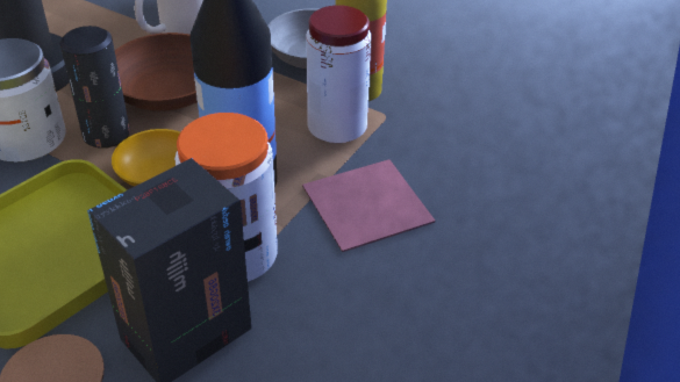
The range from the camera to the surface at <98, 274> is 80.0cm.
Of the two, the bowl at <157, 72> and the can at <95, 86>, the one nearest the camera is the can.
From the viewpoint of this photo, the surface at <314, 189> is 89.1cm away.
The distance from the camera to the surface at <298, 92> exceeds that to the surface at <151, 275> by 40.1cm.
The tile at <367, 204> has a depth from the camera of 87.5cm.
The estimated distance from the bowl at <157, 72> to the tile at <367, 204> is 35.2cm.
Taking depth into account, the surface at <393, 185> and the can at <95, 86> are 33.5cm apart.
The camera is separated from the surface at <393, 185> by 89.8cm.
